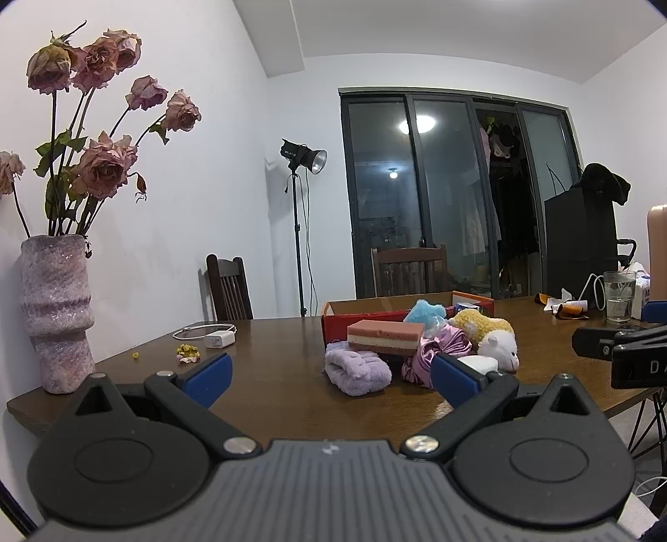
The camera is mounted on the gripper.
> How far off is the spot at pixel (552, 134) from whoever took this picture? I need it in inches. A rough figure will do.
89 in.
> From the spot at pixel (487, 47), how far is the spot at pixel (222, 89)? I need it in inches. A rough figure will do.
93 in.
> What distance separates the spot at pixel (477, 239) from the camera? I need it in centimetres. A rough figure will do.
239 cm.
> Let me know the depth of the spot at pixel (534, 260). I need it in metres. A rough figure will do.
2.43 m.
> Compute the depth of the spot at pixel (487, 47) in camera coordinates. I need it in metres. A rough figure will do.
1.96 m.
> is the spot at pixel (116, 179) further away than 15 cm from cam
Yes.
